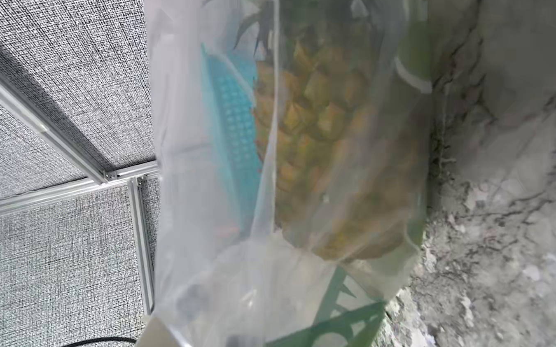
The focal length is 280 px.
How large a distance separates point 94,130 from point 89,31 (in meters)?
0.275

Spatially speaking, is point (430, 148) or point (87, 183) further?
point (87, 183)

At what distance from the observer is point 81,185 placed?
2.582 ft

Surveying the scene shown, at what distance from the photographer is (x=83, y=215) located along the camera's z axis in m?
0.788

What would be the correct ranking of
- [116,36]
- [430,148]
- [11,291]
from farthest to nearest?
[11,291]
[116,36]
[430,148]

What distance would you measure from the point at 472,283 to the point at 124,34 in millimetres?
600

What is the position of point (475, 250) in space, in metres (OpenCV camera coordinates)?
(0.107, 0.040, 0.165)

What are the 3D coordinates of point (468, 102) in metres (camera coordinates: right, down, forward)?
(0.092, -0.032, 0.152)

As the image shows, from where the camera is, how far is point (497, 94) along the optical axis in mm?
139

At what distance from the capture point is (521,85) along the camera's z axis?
129 millimetres

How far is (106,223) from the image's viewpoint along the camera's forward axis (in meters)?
0.788

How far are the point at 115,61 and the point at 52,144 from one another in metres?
0.251

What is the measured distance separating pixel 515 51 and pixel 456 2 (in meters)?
0.037

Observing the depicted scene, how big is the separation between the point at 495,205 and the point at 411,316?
0.129 m

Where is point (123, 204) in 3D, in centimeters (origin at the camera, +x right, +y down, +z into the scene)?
(-49.2, 9.2, 81.5)

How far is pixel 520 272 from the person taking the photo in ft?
0.473

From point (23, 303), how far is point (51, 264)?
11.8 centimetres

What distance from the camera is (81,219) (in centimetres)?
78.3

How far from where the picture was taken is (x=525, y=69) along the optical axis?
0.127m

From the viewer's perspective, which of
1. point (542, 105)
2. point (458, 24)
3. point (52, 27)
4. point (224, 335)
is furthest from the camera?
point (52, 27)

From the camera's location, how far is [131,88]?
0.607 meters

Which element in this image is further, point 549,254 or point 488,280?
point 488,280

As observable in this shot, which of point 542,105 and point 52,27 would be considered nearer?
point 542,105
